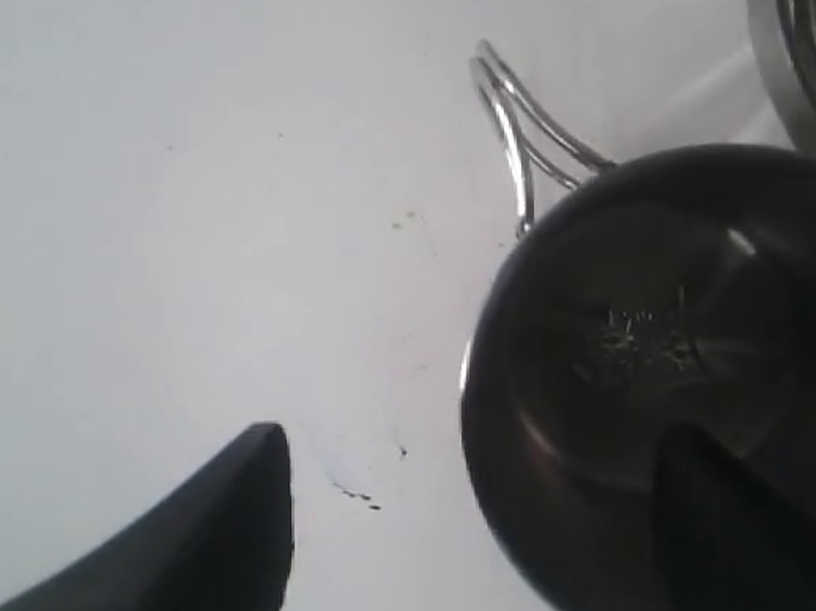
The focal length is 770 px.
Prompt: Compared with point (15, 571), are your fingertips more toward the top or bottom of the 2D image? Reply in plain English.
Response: The fingertips are closer to the top edge than point (15, 571).

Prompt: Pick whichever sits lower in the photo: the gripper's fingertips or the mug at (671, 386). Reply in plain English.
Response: The gripper's fingertips are lower in the photo.

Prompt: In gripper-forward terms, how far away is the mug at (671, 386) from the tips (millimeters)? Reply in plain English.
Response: In the pointing direction, the distance still to close between the jaws and the mug at (671, 386) is 72 mm.

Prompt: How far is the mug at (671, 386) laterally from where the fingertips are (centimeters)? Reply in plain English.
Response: The left/right displacement of the mug at (671, 386) relative to the tool tip is 5 cm right.

